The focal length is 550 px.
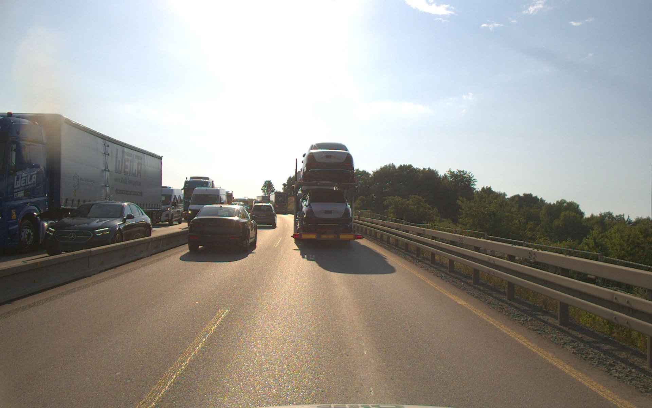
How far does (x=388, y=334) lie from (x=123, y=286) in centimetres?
559

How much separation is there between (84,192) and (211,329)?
14670mm

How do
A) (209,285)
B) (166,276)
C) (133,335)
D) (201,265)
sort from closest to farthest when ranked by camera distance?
(133,335) → (209,285) → (166,276) → (201,265)

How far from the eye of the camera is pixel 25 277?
869 centimetres

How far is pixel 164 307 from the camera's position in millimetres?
8047

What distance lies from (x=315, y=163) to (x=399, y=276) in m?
8.19

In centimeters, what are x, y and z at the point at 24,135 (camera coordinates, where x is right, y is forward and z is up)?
(-862, 1540, 175)

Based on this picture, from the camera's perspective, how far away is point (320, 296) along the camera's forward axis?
9.25 metres

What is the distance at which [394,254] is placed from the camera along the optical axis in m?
17.7

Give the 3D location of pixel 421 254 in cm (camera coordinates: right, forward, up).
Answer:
(291, 1773, -166)

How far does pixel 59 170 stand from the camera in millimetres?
17440

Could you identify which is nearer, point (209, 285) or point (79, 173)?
point (209, 285)

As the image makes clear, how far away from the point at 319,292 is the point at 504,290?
3.63 m

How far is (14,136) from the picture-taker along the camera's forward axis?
48.7 ft

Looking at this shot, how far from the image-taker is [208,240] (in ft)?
51.9

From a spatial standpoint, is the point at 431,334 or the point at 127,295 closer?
the point at 431,334

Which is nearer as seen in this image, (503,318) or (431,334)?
(431,334)

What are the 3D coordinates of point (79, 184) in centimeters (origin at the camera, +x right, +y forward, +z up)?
(-869, 1891, 55)

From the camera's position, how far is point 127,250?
13777 mm

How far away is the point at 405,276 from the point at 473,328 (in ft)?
16.4

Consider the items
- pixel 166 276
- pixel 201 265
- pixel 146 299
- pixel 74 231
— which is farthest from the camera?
pixel 74 231

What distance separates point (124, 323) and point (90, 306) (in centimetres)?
137

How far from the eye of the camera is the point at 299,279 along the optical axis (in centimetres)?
1142
